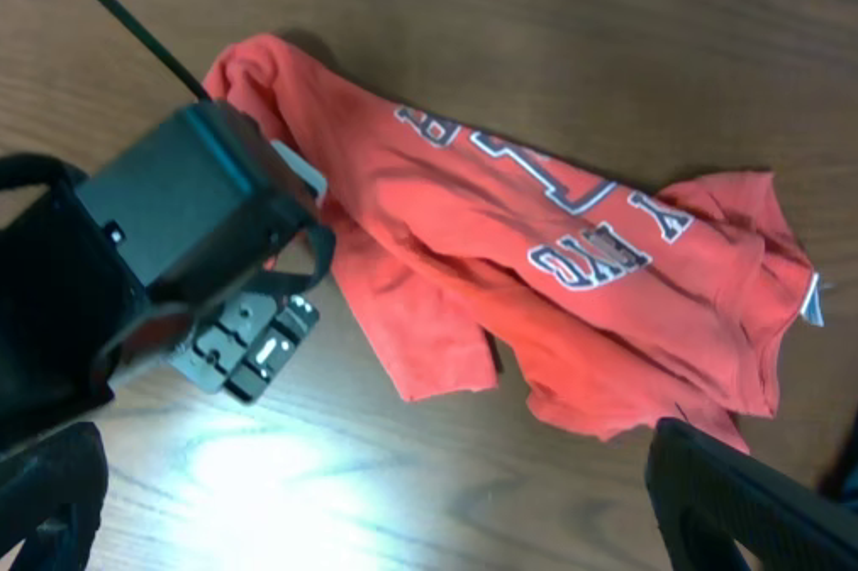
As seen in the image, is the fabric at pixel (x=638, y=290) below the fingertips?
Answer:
no
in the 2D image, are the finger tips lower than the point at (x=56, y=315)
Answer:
yes
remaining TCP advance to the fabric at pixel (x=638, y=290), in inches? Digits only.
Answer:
10.7
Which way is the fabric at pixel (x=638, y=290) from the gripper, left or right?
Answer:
right
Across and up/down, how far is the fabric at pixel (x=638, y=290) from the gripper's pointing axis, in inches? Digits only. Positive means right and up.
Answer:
7.3, -4.2
